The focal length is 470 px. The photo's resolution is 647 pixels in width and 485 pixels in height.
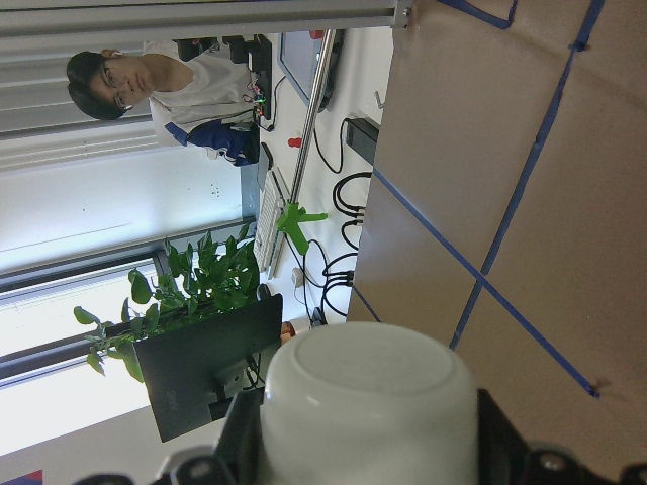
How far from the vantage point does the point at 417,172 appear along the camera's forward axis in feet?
1.925

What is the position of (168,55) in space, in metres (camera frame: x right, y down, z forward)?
(-0.473, -0.565, 1.413)

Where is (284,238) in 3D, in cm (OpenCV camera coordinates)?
(-11.9, -1.0, 136.2)

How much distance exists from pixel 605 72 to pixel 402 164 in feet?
0.930

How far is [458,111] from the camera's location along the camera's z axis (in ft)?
1.631

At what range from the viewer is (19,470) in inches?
87.24

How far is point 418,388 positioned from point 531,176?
1.212 feet

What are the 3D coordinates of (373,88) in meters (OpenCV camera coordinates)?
(0.078, -0.250, 0.763)

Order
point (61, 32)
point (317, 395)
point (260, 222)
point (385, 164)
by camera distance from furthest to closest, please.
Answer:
point (260, 222) > point (385, 164) > point (61, 32) > point (317, 395)

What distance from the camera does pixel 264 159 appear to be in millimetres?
1345

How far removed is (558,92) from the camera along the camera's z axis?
0.388 m

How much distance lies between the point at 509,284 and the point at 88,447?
2.463 meters

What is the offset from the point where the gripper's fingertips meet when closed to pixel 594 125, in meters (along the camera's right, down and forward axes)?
(0.198, -0.149, 0.206)

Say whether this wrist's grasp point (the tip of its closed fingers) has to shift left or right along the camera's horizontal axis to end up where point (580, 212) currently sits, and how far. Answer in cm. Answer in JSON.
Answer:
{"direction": "right", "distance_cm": 20.3}

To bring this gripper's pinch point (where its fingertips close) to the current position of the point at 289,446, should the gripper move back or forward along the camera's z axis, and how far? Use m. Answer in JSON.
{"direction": "back", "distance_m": 0.043}

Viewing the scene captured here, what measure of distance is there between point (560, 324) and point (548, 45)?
0.249m

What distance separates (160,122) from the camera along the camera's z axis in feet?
5.099

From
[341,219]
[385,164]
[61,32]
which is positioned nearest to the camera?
[61,32]

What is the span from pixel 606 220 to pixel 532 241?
0.079 meters

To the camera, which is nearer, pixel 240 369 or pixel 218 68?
pixel 240 369

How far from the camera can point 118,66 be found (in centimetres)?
131.9

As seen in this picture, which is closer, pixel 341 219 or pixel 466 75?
pixel 466 75

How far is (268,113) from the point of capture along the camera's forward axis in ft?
3.998

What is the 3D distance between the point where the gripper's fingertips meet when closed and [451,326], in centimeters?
46.7

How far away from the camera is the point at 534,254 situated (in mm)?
451

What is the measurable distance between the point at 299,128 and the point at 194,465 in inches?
39.49

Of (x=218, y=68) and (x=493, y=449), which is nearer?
(x=493, y=449)
